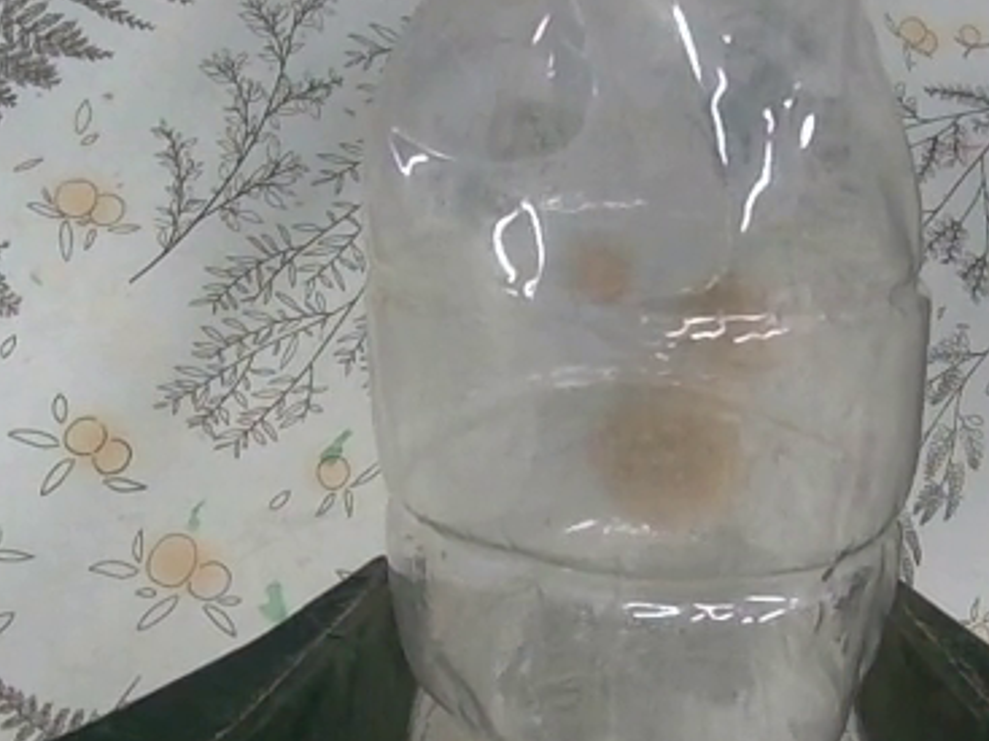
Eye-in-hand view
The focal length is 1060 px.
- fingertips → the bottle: 0.056 m
